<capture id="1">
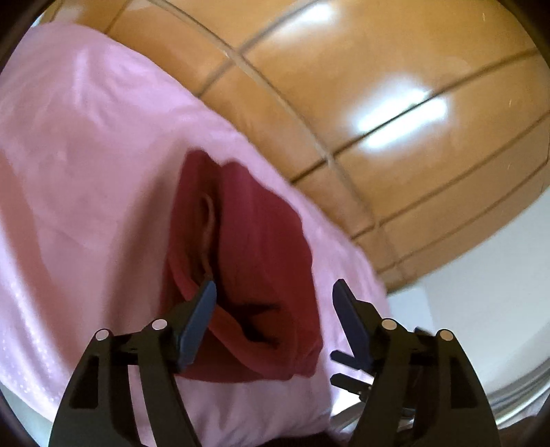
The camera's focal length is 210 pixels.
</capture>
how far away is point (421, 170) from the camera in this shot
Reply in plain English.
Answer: The z-distance from the camera to point (421, 170) is 59 centimeters.
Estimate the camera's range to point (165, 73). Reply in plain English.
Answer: The camera sees point (165, 73) at a depth of 33 centimeters.
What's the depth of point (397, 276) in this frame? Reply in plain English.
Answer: Measured from the camera, point (397, 276) is 113 centimeters away.
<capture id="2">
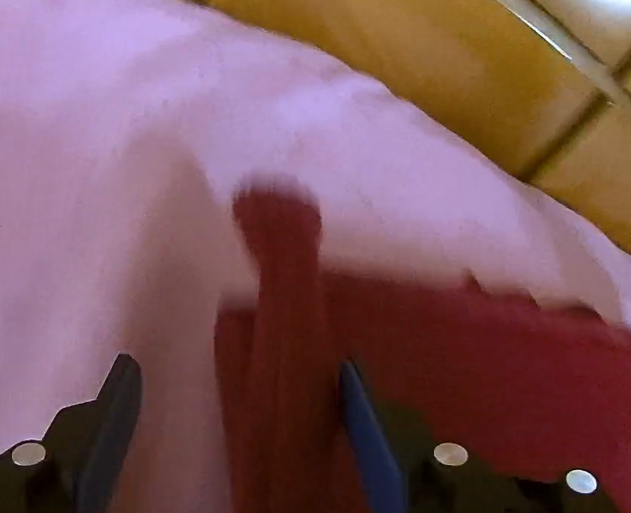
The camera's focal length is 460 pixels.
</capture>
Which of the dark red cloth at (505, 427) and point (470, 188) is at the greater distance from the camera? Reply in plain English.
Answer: Checking the dark red cloth at (505, 427) against point (470, 188), the farther from the camera turns out to be point (470, 188).
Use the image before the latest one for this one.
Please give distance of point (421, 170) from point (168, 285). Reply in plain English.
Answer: Measured point to point, point (421, 170) and point (168, 285) are 78 centimeters apart.
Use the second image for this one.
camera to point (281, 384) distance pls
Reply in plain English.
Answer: Point (281, 384) appears at a camera distance of 15 centimeters.
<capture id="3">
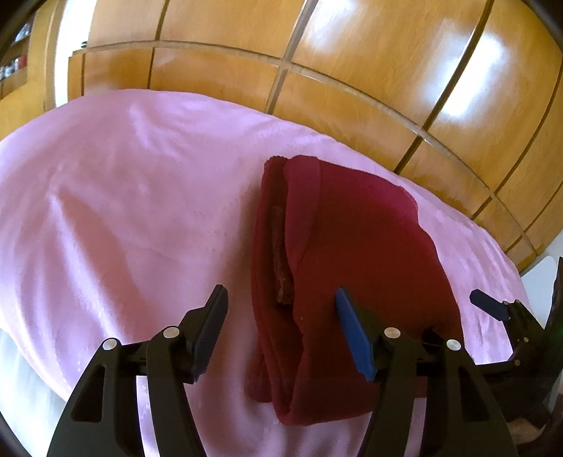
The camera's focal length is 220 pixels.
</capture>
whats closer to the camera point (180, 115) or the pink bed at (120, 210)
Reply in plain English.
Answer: Between the pink bed at (120, 210) and point (180, 115), the nearer to the camera turns out to be the pink bed at (120, 210).
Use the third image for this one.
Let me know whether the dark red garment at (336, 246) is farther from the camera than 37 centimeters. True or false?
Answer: False.
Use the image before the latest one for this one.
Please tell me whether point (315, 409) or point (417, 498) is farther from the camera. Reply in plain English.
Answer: Given point (315, 409) and point (417, 498), the farther one from the lens is point (315, 409).
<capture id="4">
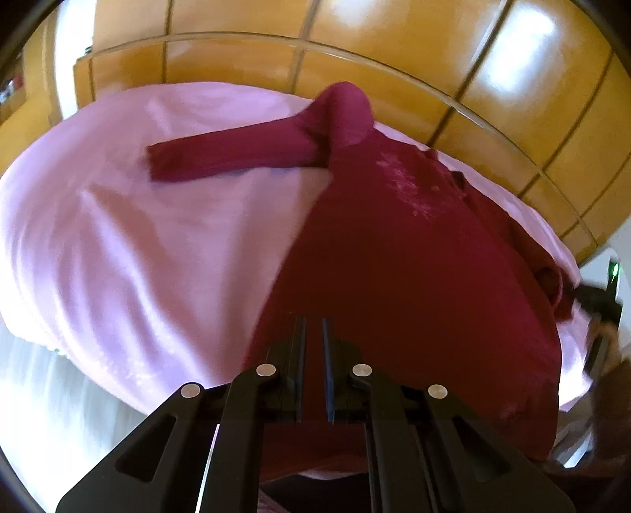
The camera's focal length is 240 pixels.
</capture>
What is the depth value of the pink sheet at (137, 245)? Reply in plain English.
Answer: Measured from the camera, the pink sheet at (137, 245) is 19 centimeters away.
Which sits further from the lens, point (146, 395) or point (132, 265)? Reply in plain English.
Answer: Looking at point (132, 265) and point (146, 395), the one further back is point (132, 265).
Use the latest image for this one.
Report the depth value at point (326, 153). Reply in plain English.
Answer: The camera's distance to point (326, 153) comes out to 31 centimeters.
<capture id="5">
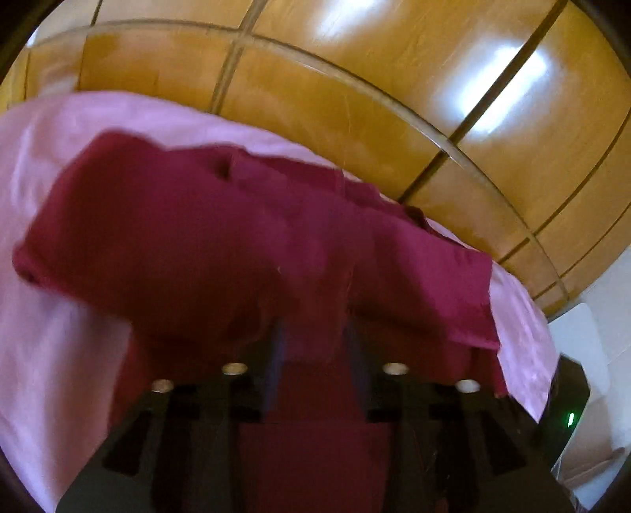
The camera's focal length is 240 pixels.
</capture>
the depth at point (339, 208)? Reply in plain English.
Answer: Relative to the camera, point (339, 208) sits at a depth of 22 centimeters.
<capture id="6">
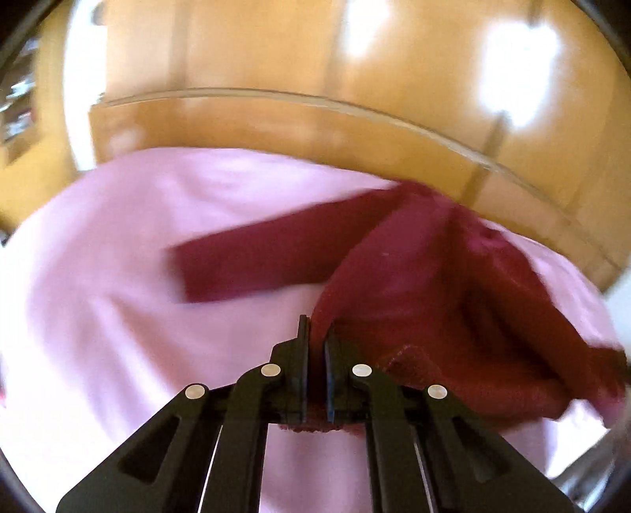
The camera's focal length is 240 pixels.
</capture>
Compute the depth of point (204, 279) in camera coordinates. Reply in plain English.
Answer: The picture puts point (204, 279) at a depth of 24 centimeters.
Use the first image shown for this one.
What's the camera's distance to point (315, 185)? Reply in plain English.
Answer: Along the camera's viewing axis, point (315, 185) is 66 centimeters out.
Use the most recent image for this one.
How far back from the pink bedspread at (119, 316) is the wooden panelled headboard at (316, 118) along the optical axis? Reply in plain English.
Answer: Relative to the pink bedspread at (119, 316), the wooden panelled headboard at (316, 118) is further back by 26 centimeters.
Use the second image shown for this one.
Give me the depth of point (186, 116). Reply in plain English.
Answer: The camera sees point (186, 116) at a depth of 23 centimeters.
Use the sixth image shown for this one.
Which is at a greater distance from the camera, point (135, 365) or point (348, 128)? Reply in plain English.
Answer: Ranking point (135, 365) and point (348, 128) by depth, the farther comes out as point (348, 128).
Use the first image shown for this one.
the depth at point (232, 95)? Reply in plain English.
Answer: The distance between the lens and point (232, 95) is 44 centimeters.
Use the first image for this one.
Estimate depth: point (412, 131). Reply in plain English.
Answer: From the lens, point (412, 131) is about 49 centimeters away.
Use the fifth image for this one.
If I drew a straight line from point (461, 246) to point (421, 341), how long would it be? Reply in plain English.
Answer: The estimated distance from point (421, 341) to point (461, 246) is 16 centimeters.
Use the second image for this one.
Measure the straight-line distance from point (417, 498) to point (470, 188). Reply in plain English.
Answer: Between point (417, 498) and point (470, 188), the distance is 29 centimeters.
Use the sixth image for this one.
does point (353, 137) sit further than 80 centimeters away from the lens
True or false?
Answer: False.
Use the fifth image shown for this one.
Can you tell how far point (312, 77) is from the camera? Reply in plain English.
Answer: Point (312, 77) has a depth from the camera of 29 centimeters.
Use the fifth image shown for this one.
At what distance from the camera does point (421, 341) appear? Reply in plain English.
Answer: From the lens, point (421, 341) is about 21 centimeters away.
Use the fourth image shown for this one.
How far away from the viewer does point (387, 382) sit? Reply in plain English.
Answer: The camera is separated from point (387, 382) by 7 centimeters.
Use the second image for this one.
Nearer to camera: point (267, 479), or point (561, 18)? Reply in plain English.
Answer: Looking at point (267, 479) and point (561, 18), what sits nearer the lens is point (267, 479).
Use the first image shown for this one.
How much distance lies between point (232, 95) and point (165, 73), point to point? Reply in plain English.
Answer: The segment joining point (232, 95) and point (165, 73) has a length of 18 centimeters.
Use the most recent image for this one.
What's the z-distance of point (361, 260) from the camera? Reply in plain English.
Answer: Looking through the camera, point (361, 260) is about 16 centimeters away.
